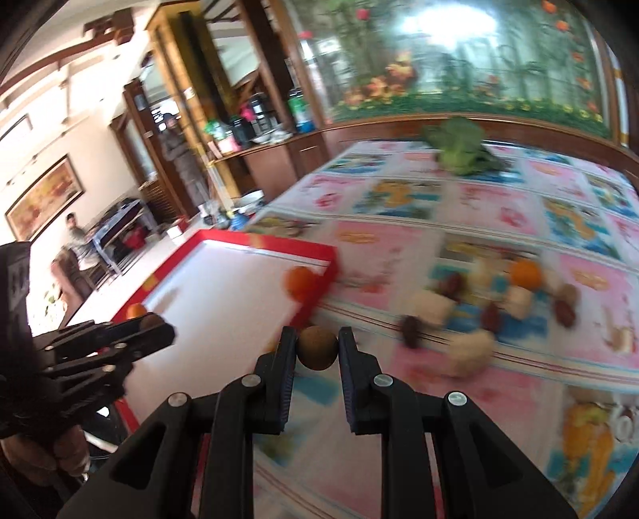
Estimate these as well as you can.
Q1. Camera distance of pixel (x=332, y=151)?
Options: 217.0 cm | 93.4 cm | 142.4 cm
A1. 142.4 cm

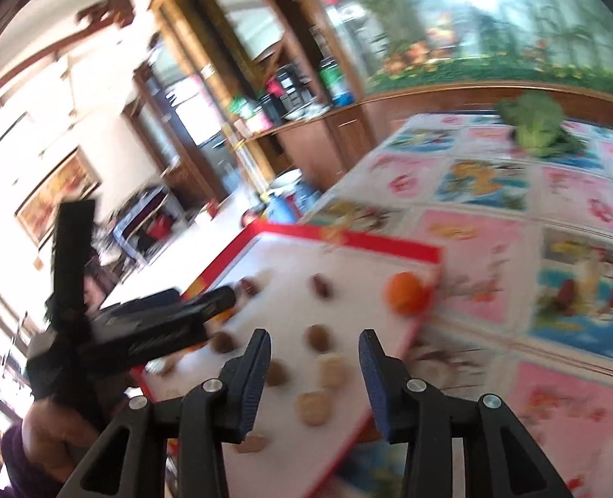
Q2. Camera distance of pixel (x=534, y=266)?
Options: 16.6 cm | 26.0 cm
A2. 16.6 cm

